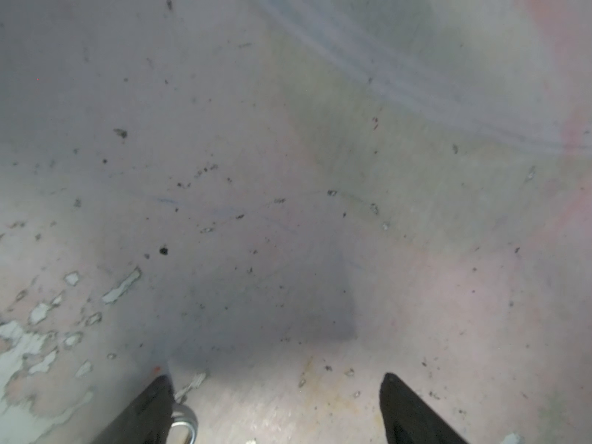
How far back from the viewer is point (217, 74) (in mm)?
96

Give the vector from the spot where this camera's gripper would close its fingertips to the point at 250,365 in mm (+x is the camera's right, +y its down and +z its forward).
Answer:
(-10, -2, 10)

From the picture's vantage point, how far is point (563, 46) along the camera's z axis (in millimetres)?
145

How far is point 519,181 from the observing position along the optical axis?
0.457 feet

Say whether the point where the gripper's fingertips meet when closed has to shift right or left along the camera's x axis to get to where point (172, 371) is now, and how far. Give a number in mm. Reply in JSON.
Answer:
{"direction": "left", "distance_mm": 39}

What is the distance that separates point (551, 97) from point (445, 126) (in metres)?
0.064

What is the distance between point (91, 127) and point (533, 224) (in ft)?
0.678

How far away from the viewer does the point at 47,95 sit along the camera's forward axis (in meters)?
0.080

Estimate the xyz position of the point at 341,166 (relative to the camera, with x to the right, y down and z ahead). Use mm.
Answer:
(19, -21, 111)

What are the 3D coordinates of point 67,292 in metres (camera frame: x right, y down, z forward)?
(-0.082, 0.024, 0.081)

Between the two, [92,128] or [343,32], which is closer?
[92,128]

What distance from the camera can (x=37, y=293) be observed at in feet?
0.255

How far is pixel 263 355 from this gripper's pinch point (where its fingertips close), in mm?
14

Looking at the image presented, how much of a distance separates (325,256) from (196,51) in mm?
89

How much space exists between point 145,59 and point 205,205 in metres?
0.052

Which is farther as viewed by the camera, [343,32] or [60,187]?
[343,32]

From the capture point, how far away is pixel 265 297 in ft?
0.332

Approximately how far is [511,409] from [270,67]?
0.205 meters

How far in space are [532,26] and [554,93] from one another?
0.032m

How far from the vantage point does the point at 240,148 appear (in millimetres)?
98

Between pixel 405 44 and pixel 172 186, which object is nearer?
pixel 172 186

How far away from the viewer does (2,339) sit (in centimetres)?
7.4

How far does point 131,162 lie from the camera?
0.087m

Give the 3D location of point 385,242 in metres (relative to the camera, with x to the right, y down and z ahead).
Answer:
(0.040, 0.010, 0.118)

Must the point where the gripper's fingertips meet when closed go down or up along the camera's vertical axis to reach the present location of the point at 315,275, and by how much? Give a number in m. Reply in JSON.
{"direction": "up", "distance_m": 0.036}
